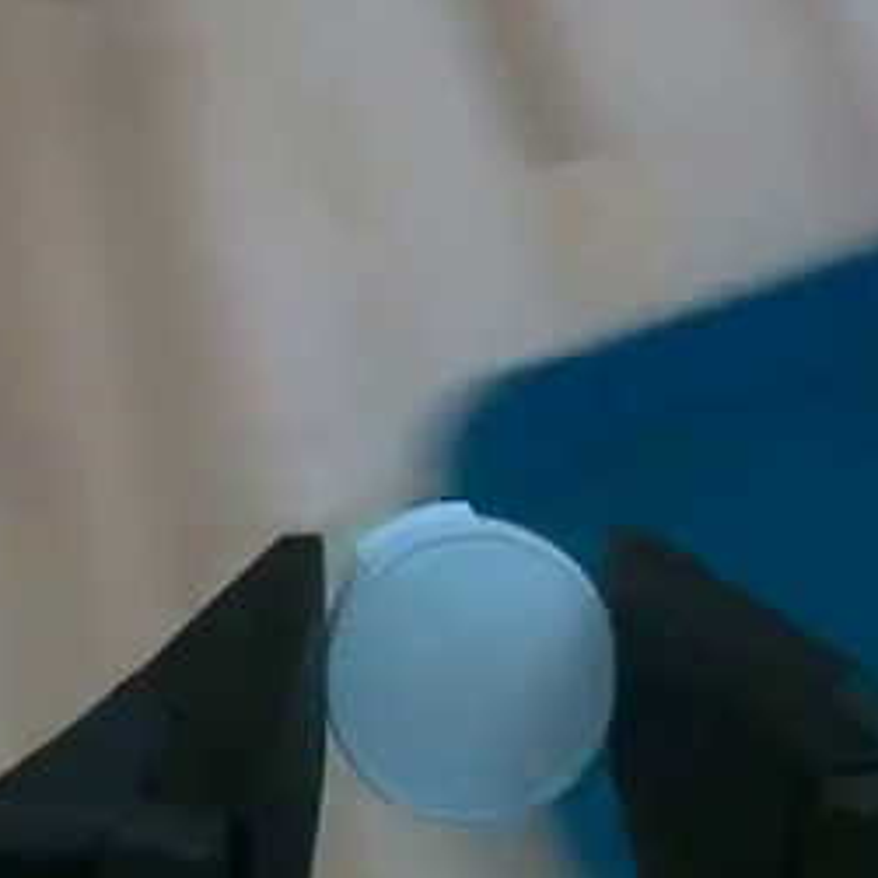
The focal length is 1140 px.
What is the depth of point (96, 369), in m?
0.320
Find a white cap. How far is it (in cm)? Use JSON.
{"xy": [466, 620], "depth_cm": 9.3}
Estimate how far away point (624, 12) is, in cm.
38.0
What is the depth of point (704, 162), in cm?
36.4
